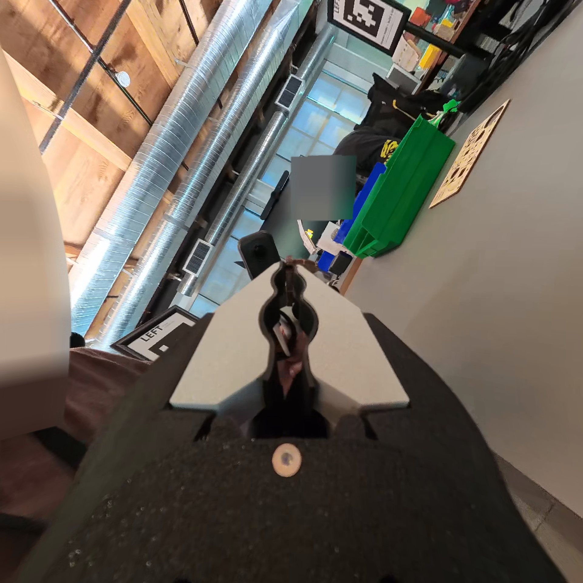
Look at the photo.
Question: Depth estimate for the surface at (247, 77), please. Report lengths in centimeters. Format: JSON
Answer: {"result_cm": 347.1}

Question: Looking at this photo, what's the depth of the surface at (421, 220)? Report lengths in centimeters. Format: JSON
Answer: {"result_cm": 50.6}

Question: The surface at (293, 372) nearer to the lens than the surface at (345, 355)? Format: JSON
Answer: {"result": false}

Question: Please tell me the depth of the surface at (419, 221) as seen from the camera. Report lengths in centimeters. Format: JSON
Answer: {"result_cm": 50.5}

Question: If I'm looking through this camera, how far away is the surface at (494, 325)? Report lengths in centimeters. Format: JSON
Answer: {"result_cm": 19.9}

